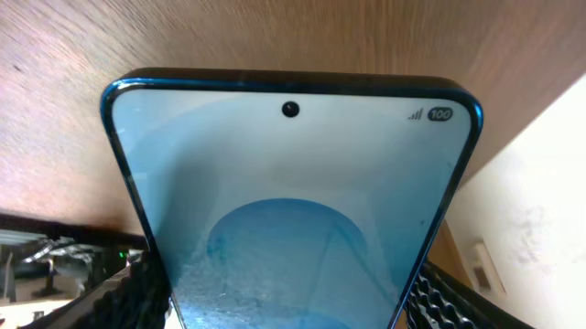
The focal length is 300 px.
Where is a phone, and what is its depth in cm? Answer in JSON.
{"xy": [291, 168], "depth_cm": 6.6}
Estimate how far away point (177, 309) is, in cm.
9.5
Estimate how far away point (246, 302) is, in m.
0.091
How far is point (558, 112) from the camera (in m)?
0.387
